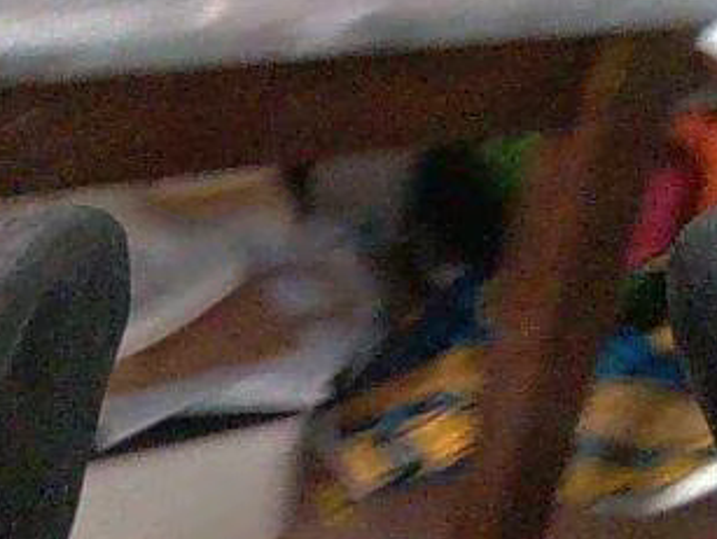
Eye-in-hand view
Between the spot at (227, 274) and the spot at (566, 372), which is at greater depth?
spot at (227, 274)
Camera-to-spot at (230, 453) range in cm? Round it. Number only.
90
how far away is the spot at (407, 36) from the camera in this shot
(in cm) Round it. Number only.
44
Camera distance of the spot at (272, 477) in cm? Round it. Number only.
95
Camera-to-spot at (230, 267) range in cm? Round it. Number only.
95
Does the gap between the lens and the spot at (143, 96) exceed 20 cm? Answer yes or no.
yes
